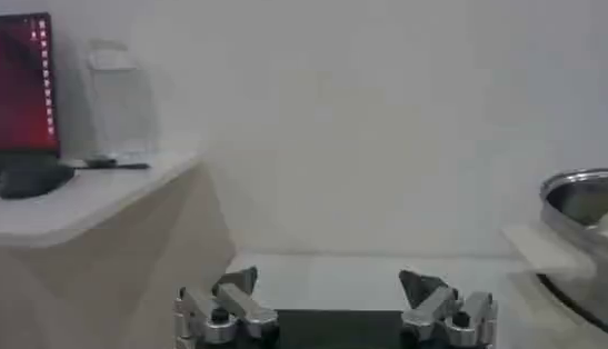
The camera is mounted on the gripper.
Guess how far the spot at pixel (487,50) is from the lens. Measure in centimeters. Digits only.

57.6

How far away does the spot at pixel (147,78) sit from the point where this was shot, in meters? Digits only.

0.682

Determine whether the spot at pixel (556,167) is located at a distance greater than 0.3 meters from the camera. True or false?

True

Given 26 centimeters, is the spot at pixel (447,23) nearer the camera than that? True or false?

False

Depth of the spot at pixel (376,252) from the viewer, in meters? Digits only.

0.696

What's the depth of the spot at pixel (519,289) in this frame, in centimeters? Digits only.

35.9

